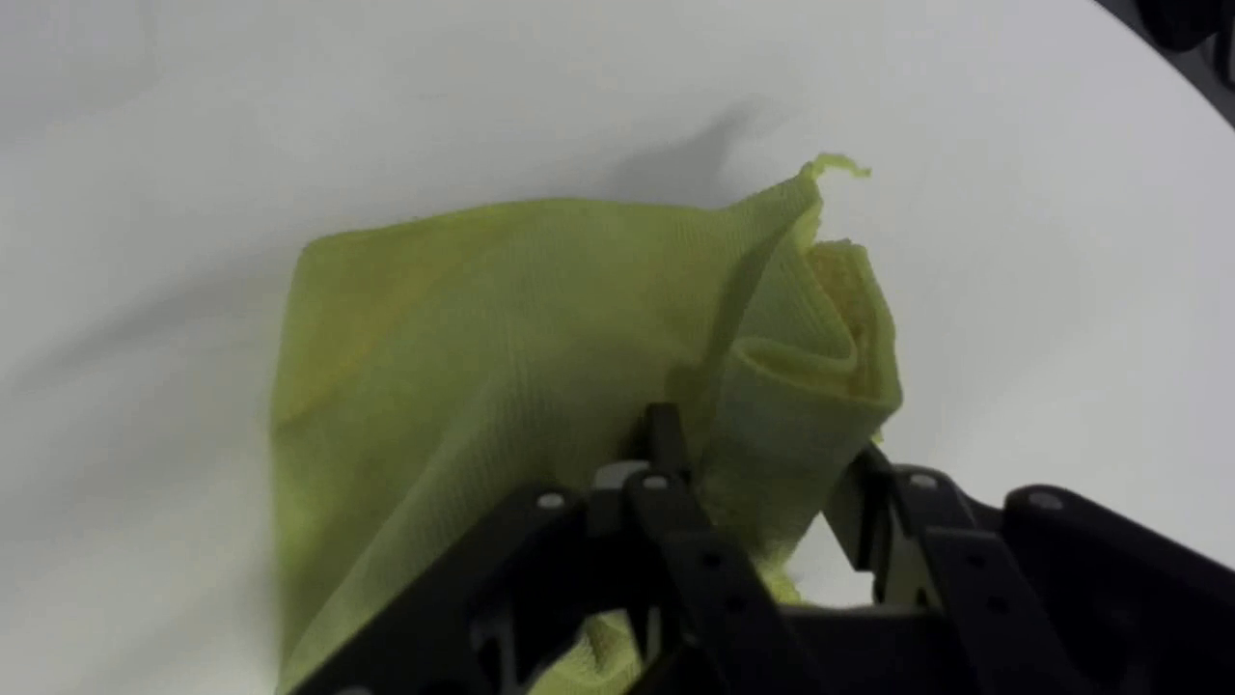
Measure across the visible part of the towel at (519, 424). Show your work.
Physical size ~ 15.7 cm
Endpoints: (274, 469), (893, 357)
Size in the image = sqrt((893 - 274)**2 + (469 - 357)**2) = 629 px
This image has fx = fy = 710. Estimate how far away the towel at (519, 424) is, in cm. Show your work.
Depth = focal length * physical size / size in the image = 710 * 15.7 / 629 = 17.7 cm
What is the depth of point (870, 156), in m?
0.253
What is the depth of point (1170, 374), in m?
0.326
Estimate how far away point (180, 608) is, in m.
0.185
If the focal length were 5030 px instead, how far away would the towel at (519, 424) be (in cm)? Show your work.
Depth = focal length * physical size / size in the image = 5030 * 15.7 / 629 = 125.6 cm
